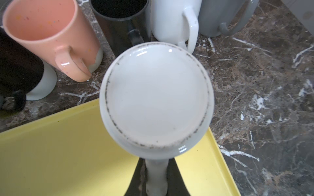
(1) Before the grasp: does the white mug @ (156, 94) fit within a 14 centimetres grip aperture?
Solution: Yes
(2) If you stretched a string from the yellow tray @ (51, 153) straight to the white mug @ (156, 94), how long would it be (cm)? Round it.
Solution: roughly 22 centimetres
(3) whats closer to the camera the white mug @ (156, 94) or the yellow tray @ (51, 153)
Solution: It looks like the white mug is nearer.
